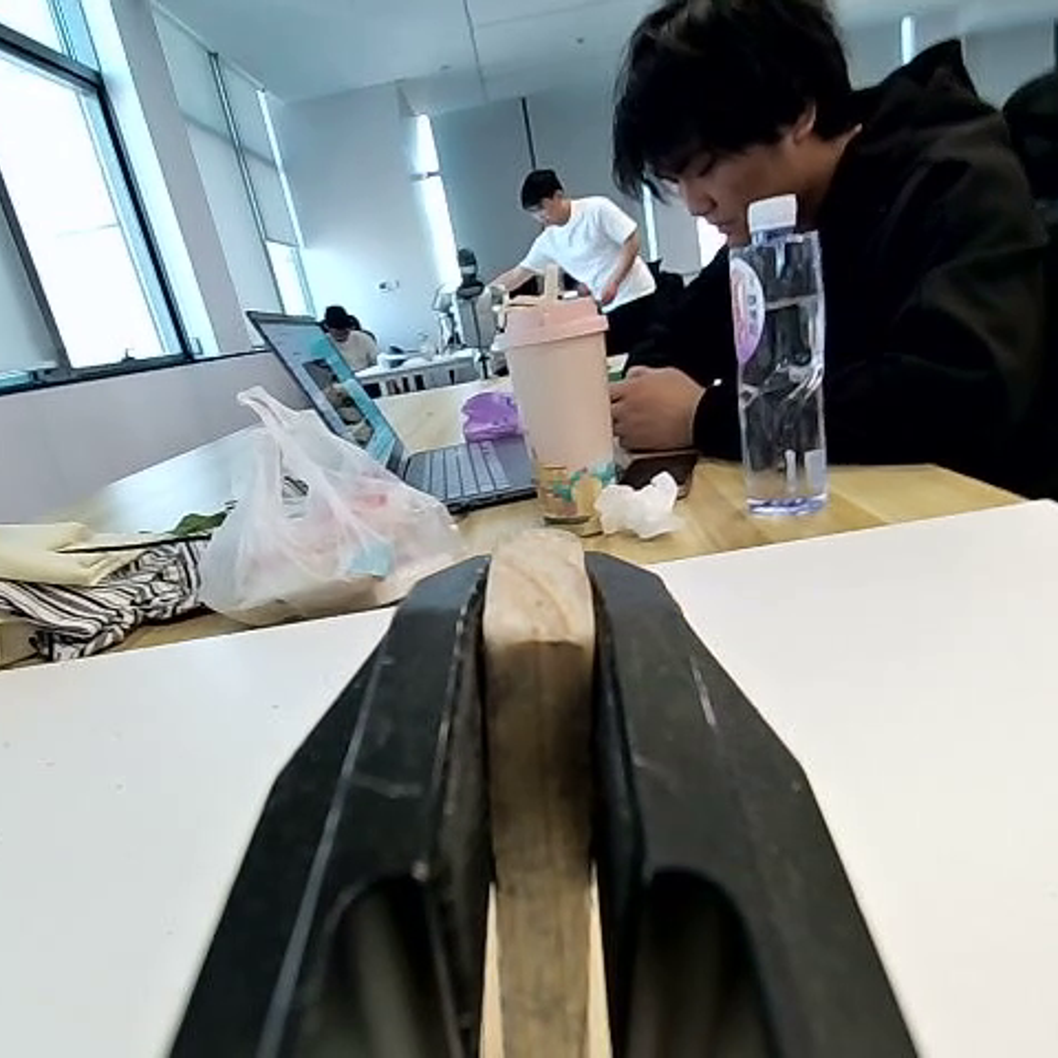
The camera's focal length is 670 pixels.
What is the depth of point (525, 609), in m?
0.077
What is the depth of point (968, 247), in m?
0.585
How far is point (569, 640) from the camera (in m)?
0.072
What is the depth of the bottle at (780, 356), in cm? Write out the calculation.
Real span ≈ 22.0 cm
Opposite edges: (770, 200), (791, 512)
Apparent span = √((791 − 770)² + (512 − 200)²) = 313 px
Depth = focal length × real span / apparent span = 670 × 22.0 / 313 = 47.1 cm
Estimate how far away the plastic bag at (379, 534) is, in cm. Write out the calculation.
Real span ≈ 17.1 cm
Opposite edges: (239, 502), (463, 553)
Apparent span = √((463 − 239)² + (553 − 502)²) = 230 px
Depth = focal length × real span / apparent span = 670 × 17.1 / 230 = 49.8 cm
